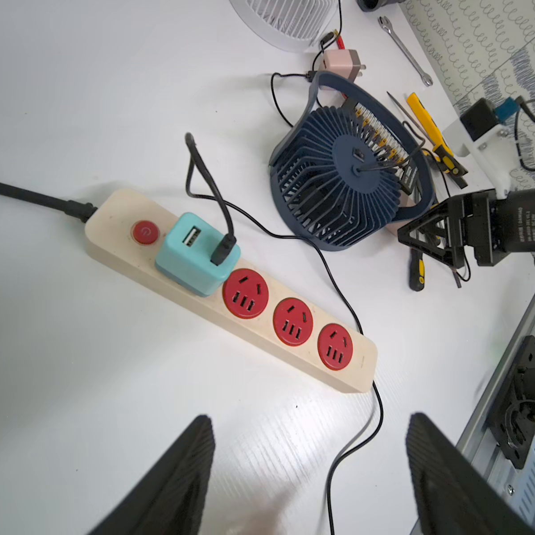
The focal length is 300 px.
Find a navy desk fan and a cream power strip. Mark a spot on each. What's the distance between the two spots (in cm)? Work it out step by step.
Navy desk fan: at (333, 185), depth: about 27.6 cm
Cream power strip: at (356, 371), depth: about 26.5 cm
Offset in the image plane: about 15.7 cm
Depth offset = 27.6 - 26.5 = 1.1 cm
Distance = sqrt(offset in the image plane^2 + depth offset^2) = sqrt(15.7^2 + 1.1^2) = 15.7 cm
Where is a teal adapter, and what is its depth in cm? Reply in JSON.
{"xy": [193, 253], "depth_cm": 17.3}
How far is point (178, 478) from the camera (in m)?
0.072
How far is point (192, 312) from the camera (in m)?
0.234
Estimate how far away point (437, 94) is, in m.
0.597
